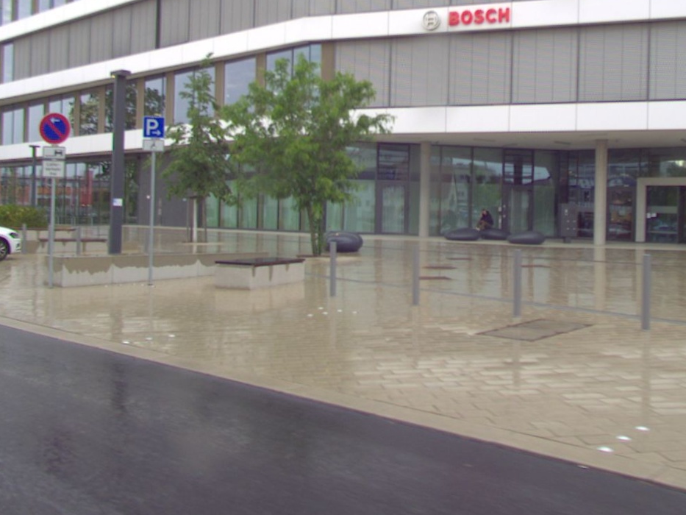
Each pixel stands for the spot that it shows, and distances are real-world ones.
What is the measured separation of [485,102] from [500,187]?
7.06 metres

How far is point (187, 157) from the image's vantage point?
1087 inches

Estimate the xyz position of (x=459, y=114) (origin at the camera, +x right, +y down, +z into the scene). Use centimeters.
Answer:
(494, -587, 3056)

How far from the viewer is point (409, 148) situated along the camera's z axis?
3589 centimetres

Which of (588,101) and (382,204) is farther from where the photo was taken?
(382,204)

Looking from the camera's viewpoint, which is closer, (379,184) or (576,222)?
(576,222)

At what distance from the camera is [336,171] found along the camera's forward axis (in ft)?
69.3

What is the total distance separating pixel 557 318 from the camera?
9.92 meters

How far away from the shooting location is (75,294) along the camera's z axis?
46.3 feet

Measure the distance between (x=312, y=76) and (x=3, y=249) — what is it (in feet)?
31.8

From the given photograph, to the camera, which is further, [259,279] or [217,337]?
[217,337]

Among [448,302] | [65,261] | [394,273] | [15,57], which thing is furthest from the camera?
[15,57]

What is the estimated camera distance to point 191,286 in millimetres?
16052

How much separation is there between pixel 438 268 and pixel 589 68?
1432 centimetres

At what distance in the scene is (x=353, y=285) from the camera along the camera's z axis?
14.7m

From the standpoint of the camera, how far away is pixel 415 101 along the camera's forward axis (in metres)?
31.7

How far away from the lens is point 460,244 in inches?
1258

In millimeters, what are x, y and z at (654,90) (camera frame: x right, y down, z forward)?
(12219, -6361, 27928)

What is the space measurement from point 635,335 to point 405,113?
78.2ft

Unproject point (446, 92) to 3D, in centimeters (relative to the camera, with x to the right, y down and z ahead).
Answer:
(450, -691, 3109)

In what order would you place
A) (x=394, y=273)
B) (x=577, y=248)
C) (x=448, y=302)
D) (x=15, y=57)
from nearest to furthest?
(x=448, y=302), (x=394, y=273), (x=577, y=248), (x=15, y=57)

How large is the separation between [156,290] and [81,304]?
2868 mm

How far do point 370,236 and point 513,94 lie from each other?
9.90 m
